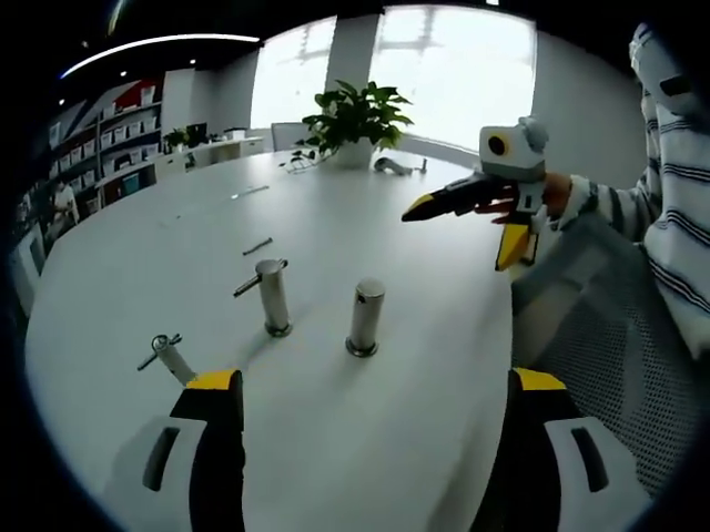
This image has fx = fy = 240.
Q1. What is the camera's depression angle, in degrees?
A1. 34

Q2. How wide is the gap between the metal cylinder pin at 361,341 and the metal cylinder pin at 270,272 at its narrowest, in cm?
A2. 5

